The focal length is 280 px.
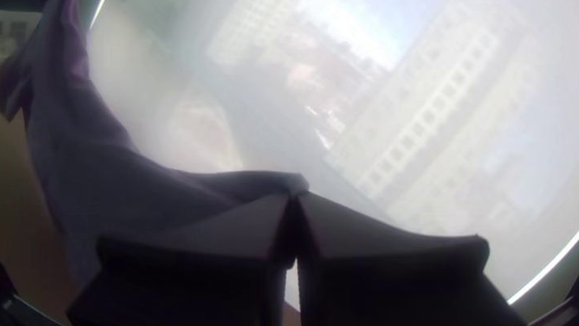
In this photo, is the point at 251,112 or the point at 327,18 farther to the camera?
the point at 251,112

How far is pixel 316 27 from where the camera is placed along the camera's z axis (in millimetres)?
625

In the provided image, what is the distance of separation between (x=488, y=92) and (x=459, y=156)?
0.165 m

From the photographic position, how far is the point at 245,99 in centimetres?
76.0

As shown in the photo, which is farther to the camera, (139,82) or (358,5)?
(139,82)

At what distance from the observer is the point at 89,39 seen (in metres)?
0.990

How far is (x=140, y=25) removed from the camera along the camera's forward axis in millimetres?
839

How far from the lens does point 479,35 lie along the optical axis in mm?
470

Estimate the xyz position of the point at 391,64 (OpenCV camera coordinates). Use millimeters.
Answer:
(236, -221, 579)

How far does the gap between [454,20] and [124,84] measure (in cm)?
113.0

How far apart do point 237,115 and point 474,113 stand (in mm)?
627

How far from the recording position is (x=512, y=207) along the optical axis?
522 millimetres

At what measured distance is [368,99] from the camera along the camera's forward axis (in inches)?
24.55

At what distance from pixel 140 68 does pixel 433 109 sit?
3.192 feet

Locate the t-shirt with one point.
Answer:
(99, 157)

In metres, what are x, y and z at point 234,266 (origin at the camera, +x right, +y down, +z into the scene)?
(-0.008, 0.015, 0.039)

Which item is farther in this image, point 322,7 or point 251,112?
point 251,112

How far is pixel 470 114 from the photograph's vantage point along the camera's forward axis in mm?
529
